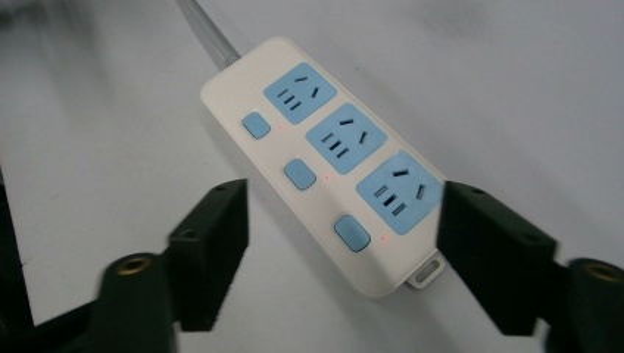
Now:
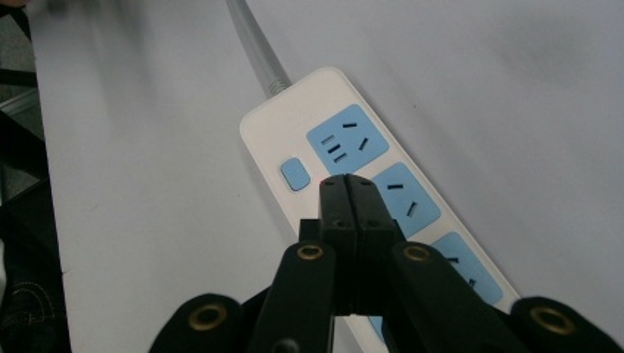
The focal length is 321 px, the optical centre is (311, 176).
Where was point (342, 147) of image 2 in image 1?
[296, 97]
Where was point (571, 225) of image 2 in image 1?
[498, 143]
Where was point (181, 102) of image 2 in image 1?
[140, 90]
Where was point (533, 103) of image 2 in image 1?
[453, 55]
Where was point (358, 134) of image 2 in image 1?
[309, 85]
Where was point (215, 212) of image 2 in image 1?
[183, 181]
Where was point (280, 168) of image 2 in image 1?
[242, 122]
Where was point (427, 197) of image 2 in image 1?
[375, 127]
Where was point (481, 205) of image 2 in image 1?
[424, 138]
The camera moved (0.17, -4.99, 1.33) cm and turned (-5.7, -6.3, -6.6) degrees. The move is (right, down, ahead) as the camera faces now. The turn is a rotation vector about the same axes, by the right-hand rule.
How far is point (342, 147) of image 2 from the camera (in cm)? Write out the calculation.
In image 1: (296, 97)
Lens distortion: small
With the camera's turn undone = (296, 97) rotated by (5.7, 6.3, 6.6) degrees = (343, 63)
Disparity in y = 63 − 147 = -84 px
Pixels from centre = 63 − 176 = -113 px
Depth = (focal length × move down − pixels from centre × move ahead) / disparity = (321 × (-4.99) − (-113) × 1.33) / (-84) = (-1601.79 − (-150.29)) / (-84) = -1451.5 / (-84) = 17.3 cm
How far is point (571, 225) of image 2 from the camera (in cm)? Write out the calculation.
In image 1: (498, 143)
Lens distortion: small
With the camera's turn undone = (498, 143) rotated by (5.7, 6.3, 6.6) degrees = (556, 133)
Disparity in y = 133 − 225 = -92 px
Pixels from centre = 133 − 176 = -43 px
Depth = (focal length × move down − pixels from centre × move ahead) / disparity = (321 × (-4.99) − (-43) × 1.33) / (-92) = (-1601.79 − (-57.19)) / (-92) = -1544.6 / (-92) = 16.8 cm
